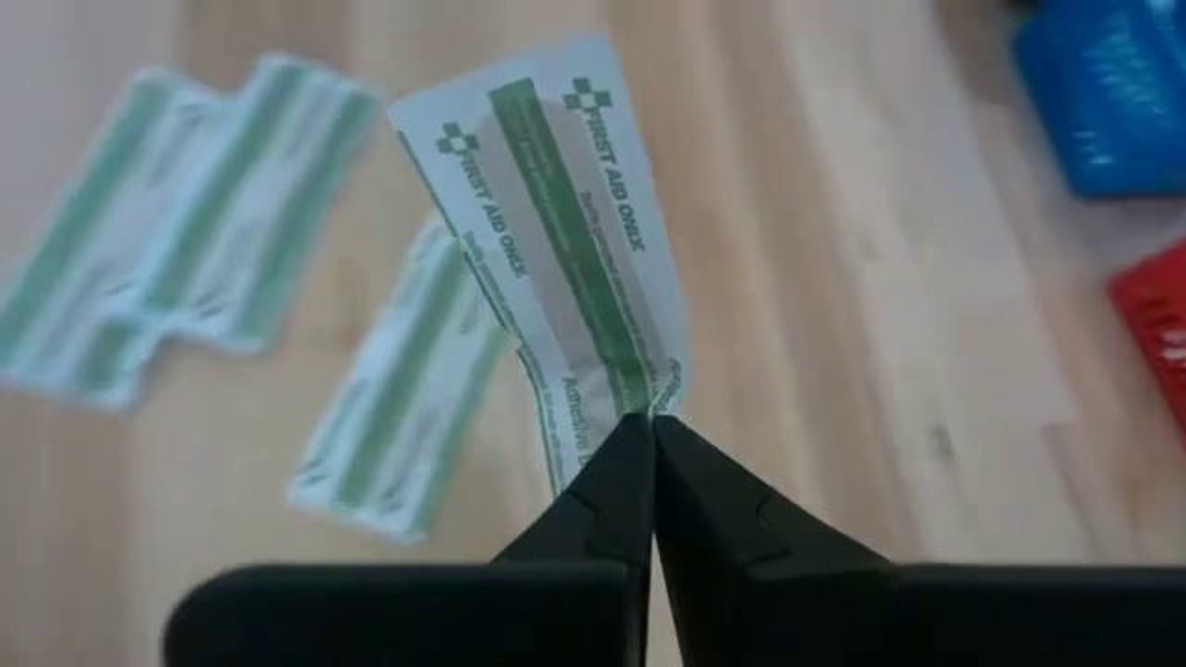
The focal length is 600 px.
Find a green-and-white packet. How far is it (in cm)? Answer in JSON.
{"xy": [521, 139], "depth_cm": 10.5}
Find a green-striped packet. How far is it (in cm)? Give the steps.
Pixel: (377, 465)
Endpoints: (358, 356), (474, 410)
Apparent span = √((474 − 358)² + (410 − 356)²) = 128 px
Real span ≈ 3.4 cm
Depth = focal length × real span ÷ apparent span = 600 × 3.4 ÷ 128 = 15.9 cm
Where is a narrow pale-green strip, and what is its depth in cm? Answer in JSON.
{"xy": [204, 215], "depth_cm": 16.0}
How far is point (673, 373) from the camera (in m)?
0.13
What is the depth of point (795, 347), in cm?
20.6
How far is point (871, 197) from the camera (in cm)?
23.9
